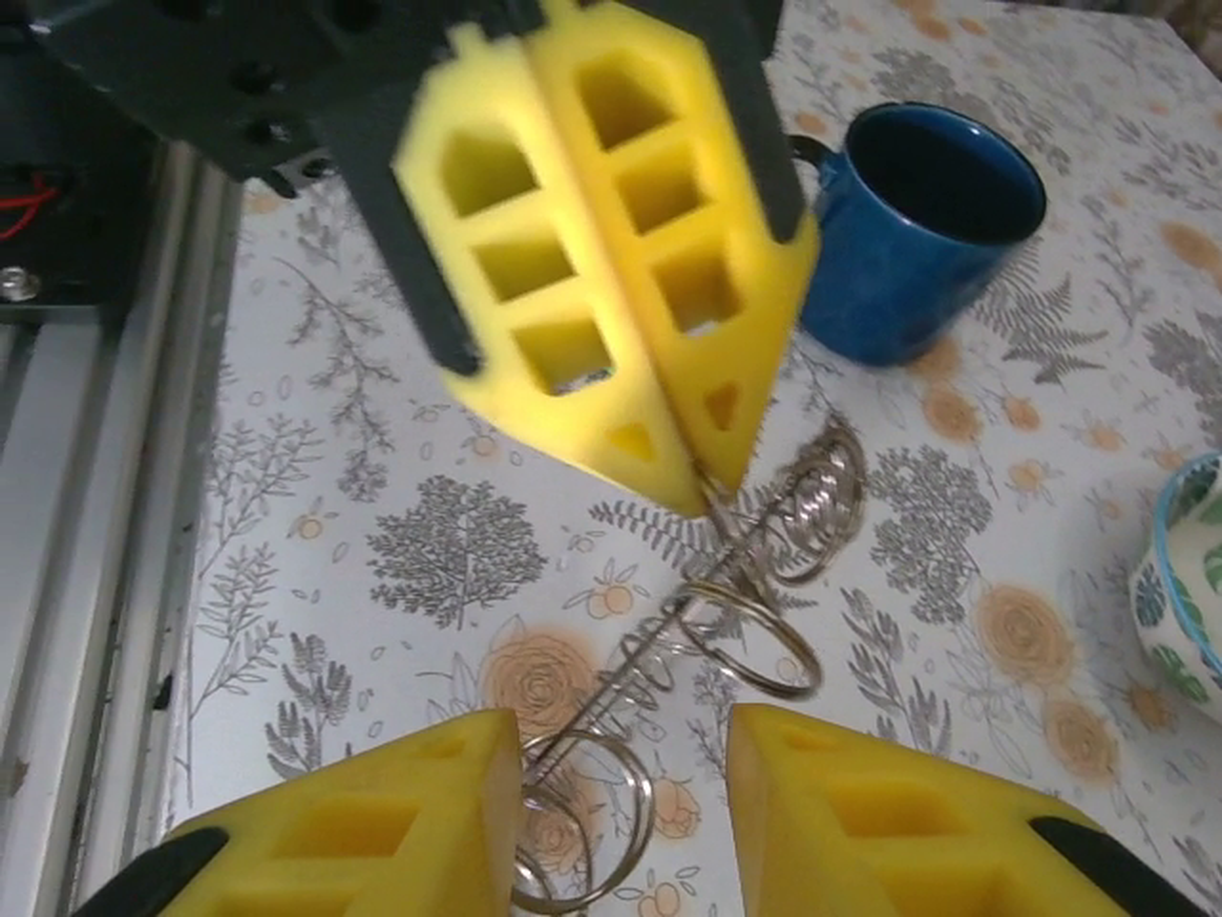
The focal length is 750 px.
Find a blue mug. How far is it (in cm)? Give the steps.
Location: (927, 201)
Opposite edges: (914, 104), (928, 348)
Apparent size = √((928 − 914)² + (348 − 104)²) = 244 px
Actual size ≈ 10.8 cm
Distance from the camera = focal length × actual size / apparent size = 750 × 10.8 / 244 = 33.2 cm
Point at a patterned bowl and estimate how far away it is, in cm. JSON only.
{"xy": [1177, 644], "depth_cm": 26.0}
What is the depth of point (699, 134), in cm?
8.8
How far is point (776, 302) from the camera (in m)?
0.094
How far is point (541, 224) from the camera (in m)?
0.089
